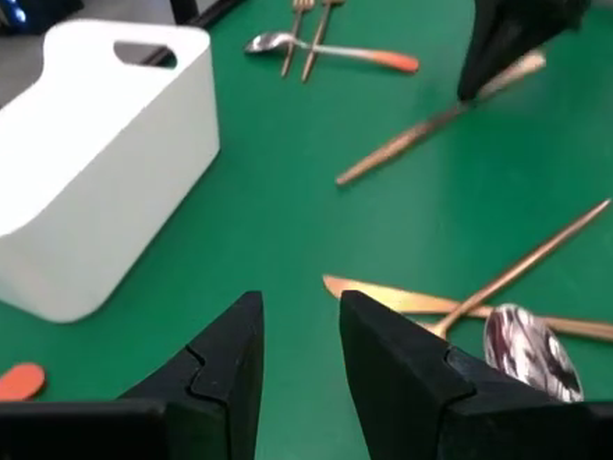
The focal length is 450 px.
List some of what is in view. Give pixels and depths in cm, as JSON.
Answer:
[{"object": "shaft", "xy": [410, 133], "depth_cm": 33.0}, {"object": "spoon", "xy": [516, 347], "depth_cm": 19.3}]

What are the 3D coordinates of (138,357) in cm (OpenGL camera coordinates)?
(-8.7, -6.6, -22.5)

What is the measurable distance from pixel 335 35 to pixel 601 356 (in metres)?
0.358

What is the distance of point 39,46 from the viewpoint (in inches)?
105.21

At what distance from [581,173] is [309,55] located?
0.244 metres

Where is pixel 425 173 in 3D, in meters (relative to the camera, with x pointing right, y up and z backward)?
(0.076, 0.037, -0.303)

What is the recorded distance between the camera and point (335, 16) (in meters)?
0.480

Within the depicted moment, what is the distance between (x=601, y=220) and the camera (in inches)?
10.42

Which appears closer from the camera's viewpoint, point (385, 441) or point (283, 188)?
point (385, 441)

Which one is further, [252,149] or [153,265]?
[252,149]

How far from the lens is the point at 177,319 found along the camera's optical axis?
0.785 ft

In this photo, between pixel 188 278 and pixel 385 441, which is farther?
pixel 188 278

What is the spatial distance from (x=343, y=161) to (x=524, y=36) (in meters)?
0.139

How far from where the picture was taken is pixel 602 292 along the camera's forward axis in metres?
0.234

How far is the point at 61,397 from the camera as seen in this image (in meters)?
0.212

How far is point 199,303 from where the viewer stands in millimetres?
245

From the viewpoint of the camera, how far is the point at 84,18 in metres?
2.908

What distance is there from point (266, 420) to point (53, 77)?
28.6 cm
